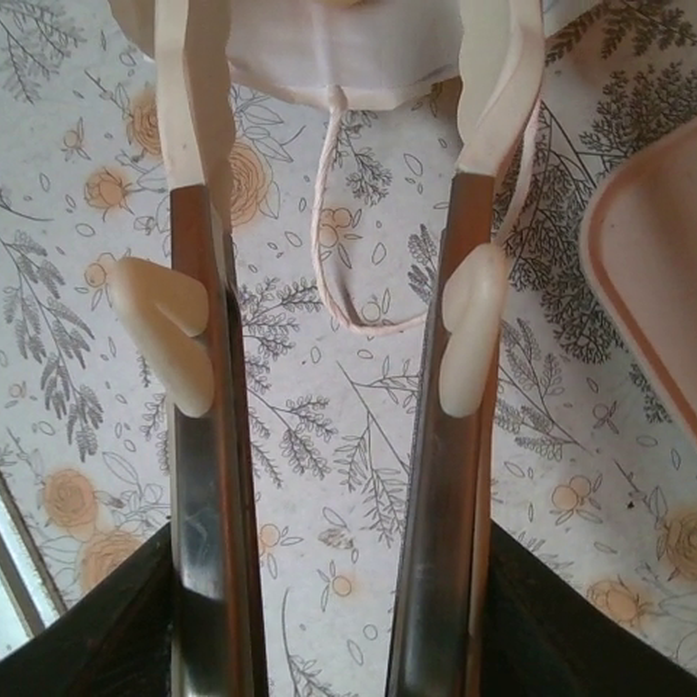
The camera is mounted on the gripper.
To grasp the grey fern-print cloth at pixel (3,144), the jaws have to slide left.
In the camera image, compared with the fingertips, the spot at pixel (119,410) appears higher.
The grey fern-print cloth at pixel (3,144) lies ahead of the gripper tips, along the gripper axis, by 207 mm.
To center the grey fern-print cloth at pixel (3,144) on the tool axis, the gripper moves 148 mm left and 41 mm up.
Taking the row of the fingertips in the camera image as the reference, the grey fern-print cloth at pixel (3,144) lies above it.
